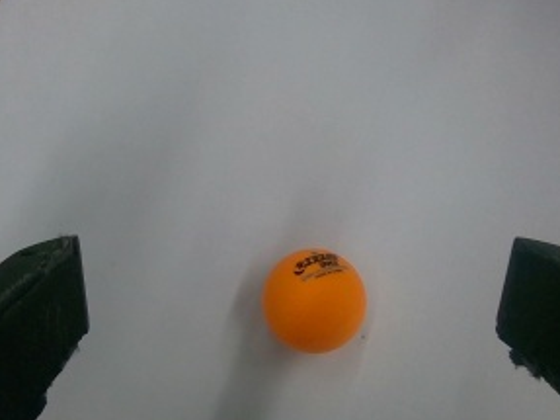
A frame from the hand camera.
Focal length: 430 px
**Question:** open gripper how much for the small orange ball at (x=315, y=292)? Tell me briefly.
**Answer:** Just about 3.8 centimeters.

**Question:** What's the range from the camera to the small orange ball at (x=315, y=292)? Tell me briefly.
**Answer:** Depth: 15.4 centimeters.

